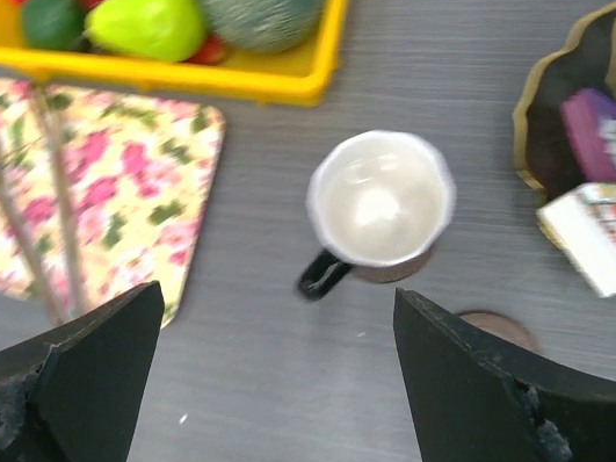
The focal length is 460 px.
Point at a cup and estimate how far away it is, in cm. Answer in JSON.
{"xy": [381, 194], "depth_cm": 30.0}
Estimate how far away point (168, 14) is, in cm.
35.2
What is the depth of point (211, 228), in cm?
42.0
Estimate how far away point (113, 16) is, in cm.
35.9
